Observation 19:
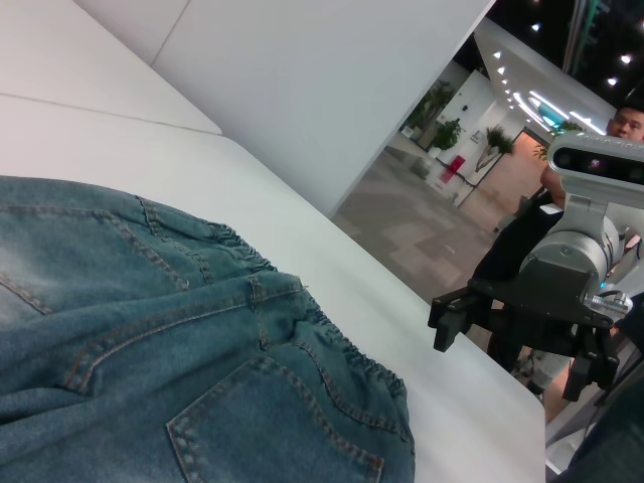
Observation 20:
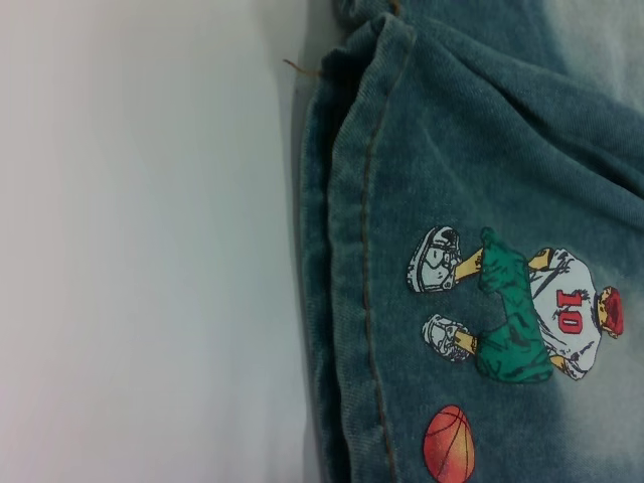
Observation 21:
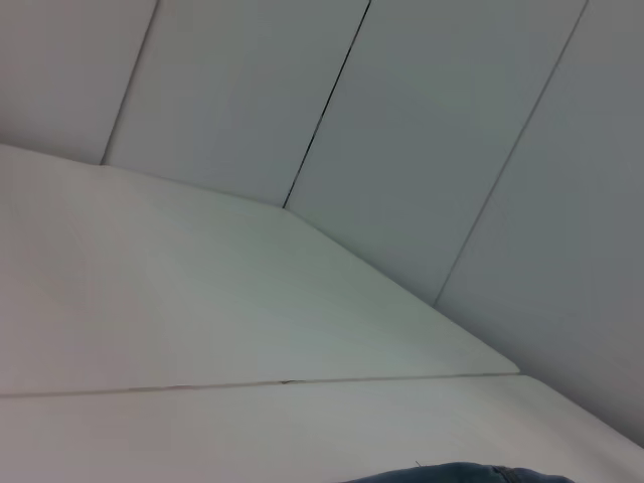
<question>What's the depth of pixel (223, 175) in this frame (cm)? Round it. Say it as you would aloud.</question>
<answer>one hundred nine centimetres</answer>
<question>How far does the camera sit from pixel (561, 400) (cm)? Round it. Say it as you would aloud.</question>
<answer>eighty centimetres</answer>
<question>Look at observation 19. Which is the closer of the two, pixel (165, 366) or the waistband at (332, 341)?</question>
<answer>pixel (165, 366)</answer>
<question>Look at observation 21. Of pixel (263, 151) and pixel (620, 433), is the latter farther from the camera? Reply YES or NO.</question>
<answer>NO</answer>
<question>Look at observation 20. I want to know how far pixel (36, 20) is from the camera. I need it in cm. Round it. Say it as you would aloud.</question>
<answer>fourteen centimetres</answer>
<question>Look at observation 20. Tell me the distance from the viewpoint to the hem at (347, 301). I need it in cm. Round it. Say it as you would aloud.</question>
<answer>eighteen centimetres</answer>
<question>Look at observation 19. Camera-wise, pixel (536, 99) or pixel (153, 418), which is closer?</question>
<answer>pixel (153, 418)</answer>
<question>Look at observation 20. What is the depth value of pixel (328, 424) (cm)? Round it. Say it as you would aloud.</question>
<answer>eighteen centimetres</answer>
